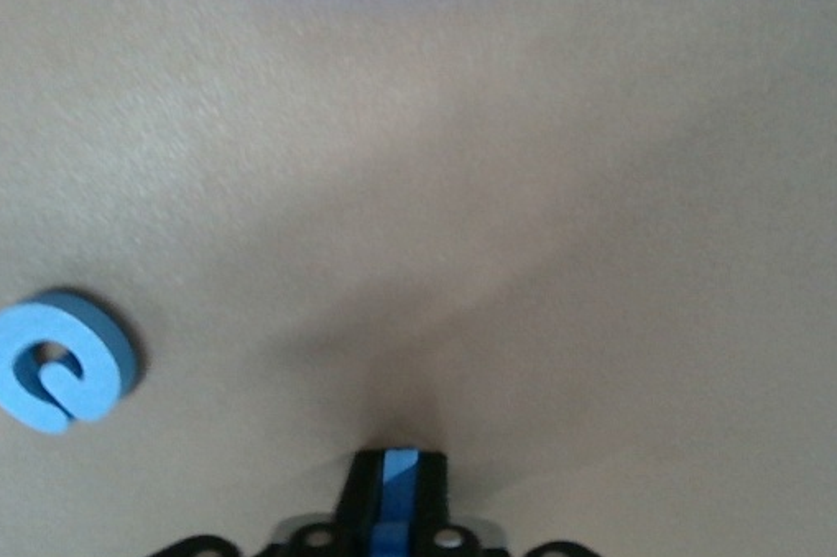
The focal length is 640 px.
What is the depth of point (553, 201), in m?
0.13
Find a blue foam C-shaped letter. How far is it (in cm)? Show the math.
Pixel: (79, 385)
Endpoints: (3, 309), (105, 411)
Size in the image = sqrt((105 - 3)**2 + (411 - 309)**2) = 144 px
Physical size ~ 3.1 cm
Depth = focal length * physical size / size in the image = 640 * 3.1 / 144 = 13.8 cm
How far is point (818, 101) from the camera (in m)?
0.13
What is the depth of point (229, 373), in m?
0.15
